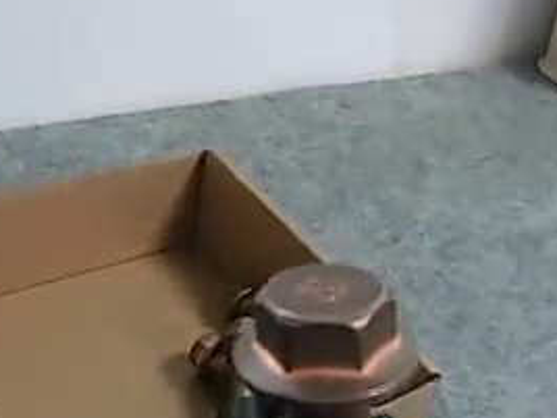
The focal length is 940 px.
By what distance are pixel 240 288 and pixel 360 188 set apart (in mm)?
119

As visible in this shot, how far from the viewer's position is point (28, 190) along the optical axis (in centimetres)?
37.4

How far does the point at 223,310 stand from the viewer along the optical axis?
1.322 ft

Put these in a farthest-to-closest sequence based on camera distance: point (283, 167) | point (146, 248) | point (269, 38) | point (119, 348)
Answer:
point (269, 38) > point (283, 167) > point (146, 248) > point (119, 348)

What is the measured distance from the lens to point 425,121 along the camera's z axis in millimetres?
576

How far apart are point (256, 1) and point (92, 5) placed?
9.5cm

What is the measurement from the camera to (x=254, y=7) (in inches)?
21.38

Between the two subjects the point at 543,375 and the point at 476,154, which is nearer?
the point at 543,375

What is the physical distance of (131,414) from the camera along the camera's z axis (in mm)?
347

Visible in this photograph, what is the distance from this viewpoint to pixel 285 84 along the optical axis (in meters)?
0.584

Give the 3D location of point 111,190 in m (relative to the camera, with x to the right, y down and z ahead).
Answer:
(-0.069, -0.007, 0.397)

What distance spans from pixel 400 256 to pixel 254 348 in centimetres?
34.8

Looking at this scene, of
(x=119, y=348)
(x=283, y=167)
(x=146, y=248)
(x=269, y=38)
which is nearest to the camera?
(x=119, y=348)

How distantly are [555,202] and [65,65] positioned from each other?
273 mm

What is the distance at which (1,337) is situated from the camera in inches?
14.58

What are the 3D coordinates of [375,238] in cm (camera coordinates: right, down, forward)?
(4.8, 1.4, 46.6)

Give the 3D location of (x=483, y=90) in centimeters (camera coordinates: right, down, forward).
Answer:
(13.5, -7.8, 62.4)

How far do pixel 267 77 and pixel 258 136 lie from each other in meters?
0.055

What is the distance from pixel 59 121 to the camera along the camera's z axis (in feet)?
1.700

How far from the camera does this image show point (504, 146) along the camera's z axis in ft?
1.853

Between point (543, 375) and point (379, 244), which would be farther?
point (379, 244)

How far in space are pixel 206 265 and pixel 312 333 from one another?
32.4cm

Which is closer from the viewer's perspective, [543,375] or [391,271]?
[543,375]
